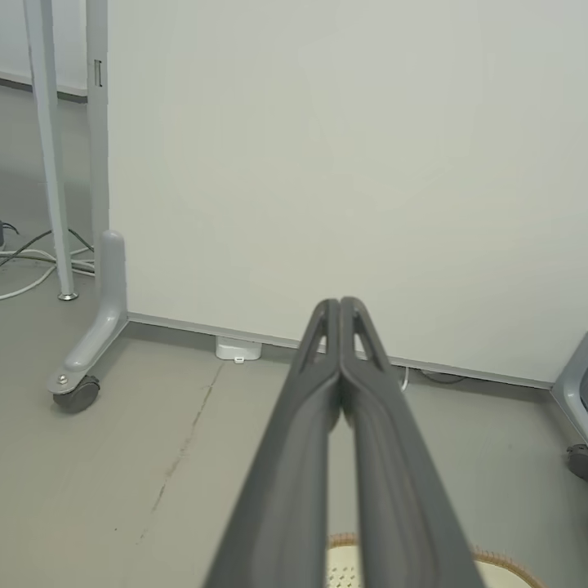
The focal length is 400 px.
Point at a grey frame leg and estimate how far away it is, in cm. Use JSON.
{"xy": [113, 315], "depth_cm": 72.8}
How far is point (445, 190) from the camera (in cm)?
66.5
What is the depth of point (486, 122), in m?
0.615
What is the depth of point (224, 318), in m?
0.773
